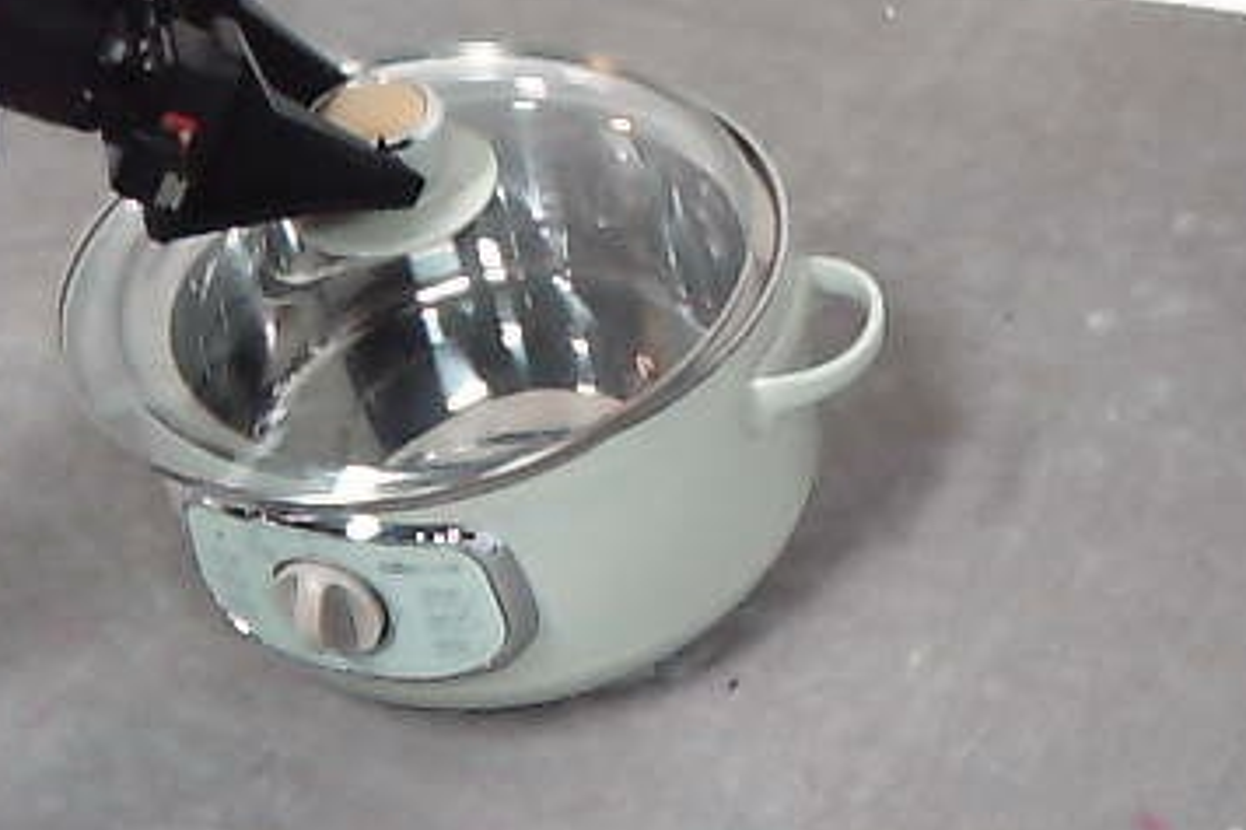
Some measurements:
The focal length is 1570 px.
In a swap of the knob and the lid, is the lid's trip across the image toward the right or left?
Answer: Left
Looking through the camera, which side of the knob does the lid sit on, left or right?
Answer: Right
Would a line sliding down from the top of the photo reach the knob before the lid?
Answer: No
